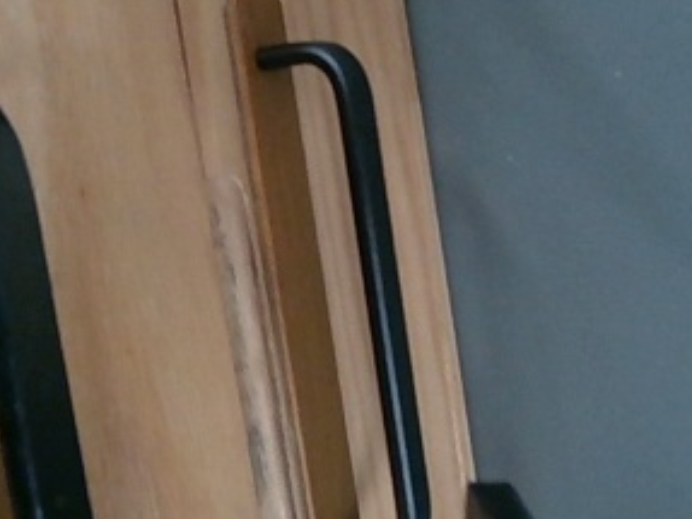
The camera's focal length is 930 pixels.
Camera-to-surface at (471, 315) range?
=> 41.2 centimeters.
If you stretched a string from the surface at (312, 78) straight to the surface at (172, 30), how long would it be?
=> 7.1 centimeters.
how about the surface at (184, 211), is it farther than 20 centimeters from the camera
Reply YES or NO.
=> YES.
